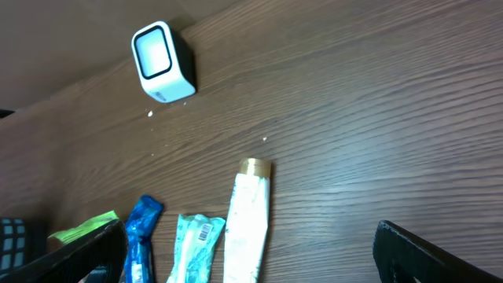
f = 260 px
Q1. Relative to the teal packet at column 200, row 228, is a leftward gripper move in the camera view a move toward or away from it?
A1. Toward.

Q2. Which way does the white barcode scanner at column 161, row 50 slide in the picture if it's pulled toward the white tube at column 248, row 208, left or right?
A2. Right.

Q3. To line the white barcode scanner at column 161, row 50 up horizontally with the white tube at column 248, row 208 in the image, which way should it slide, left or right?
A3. Right.

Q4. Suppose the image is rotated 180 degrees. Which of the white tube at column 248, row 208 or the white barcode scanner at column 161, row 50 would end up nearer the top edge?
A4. The white tube.

